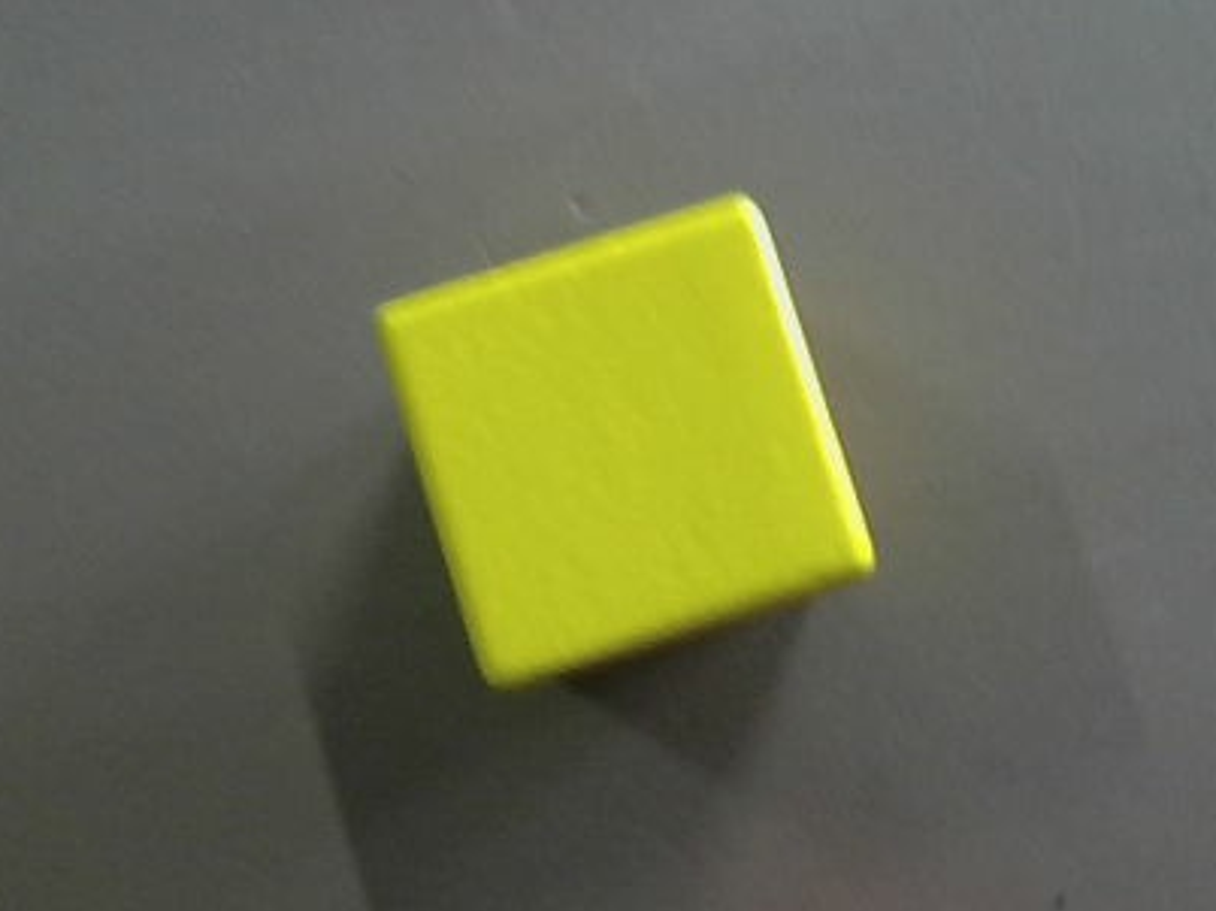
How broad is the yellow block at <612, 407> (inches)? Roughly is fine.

2 inches

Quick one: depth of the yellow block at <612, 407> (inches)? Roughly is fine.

7 inches

